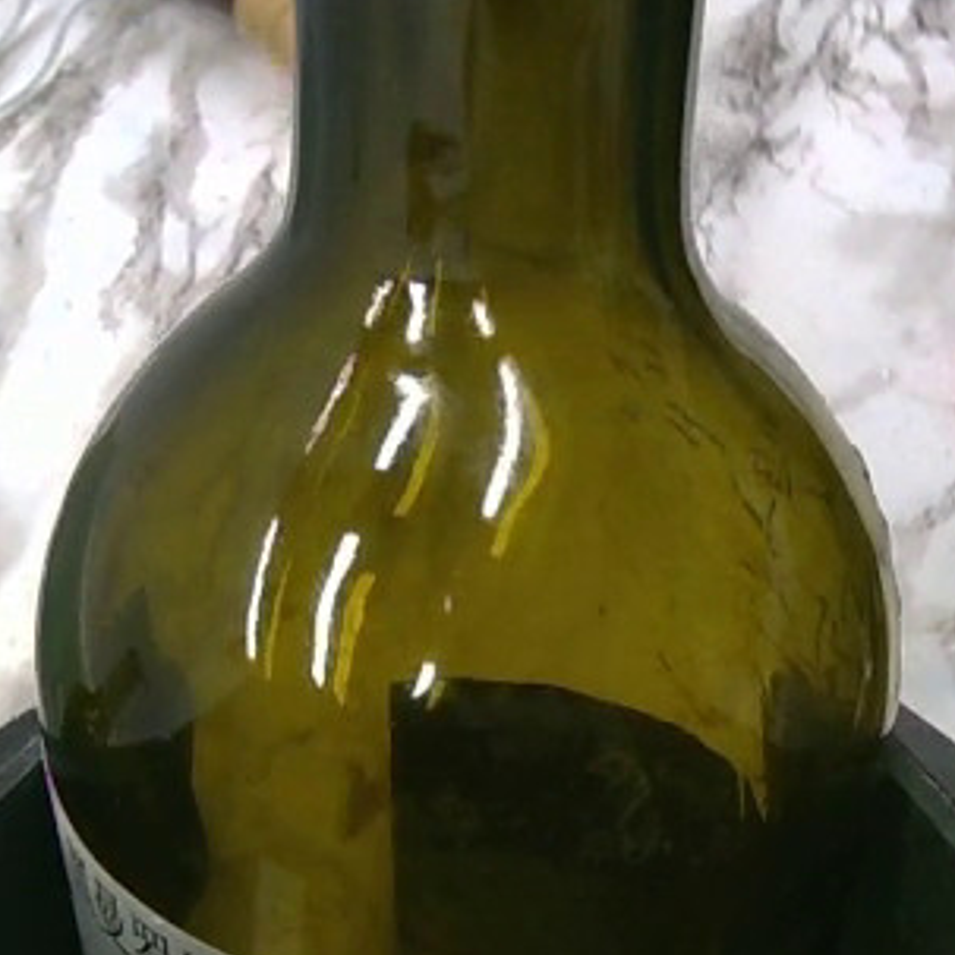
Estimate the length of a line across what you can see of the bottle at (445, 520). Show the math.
True size ≈ 6.7 cm
Endpoints: (58, 520), (877, 520)
Size in pixels = 877 - 58 = 819 px
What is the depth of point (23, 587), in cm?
37.8
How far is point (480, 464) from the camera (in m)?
0.08
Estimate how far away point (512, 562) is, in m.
0.08
